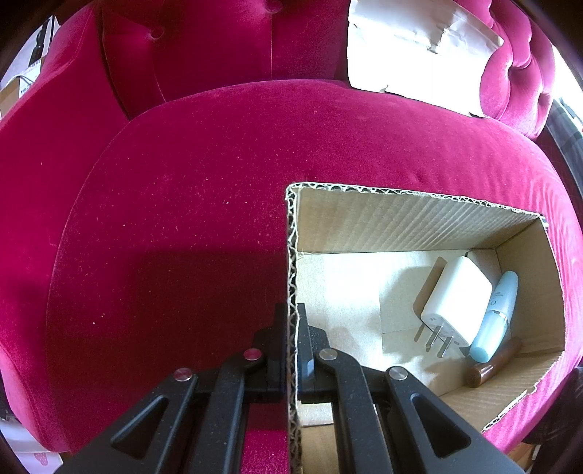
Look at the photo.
Locate the open cardboard box and estimate the distance from the camera (centimeters).
(401, 222), 13.1 cm
Who's closer to the camera, the spot at pixel (159, 158) or the spot at pixel (233, 334)?
spot at pixel (233, 334)
Give an estimate of the distance between the spot at pixel (149, 221) and the spot at pixel (460, 361). I need it in centimeters.
33.9
does the white plug adapter exceed 8 cm in distance from the camera
Yes or no?
yes
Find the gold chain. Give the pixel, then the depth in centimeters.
gold chain not found
